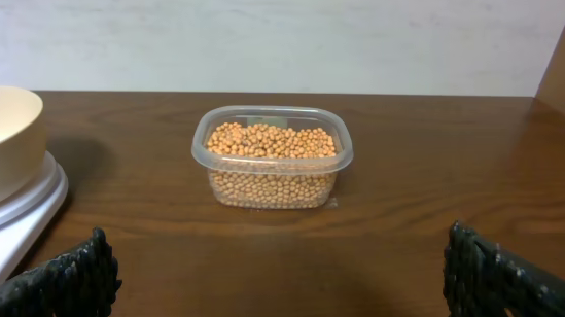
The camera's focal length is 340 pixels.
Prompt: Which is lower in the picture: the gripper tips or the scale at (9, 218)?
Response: In the picture, the gripper tips appear lower than the scale at (9, 218).

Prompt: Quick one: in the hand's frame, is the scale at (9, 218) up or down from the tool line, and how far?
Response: You'd move 10.4 centimetres down.

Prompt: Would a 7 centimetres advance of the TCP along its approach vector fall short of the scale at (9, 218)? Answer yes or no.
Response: yes

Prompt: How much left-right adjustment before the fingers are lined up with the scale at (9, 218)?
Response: Estimate: 22.8 centimetres left.

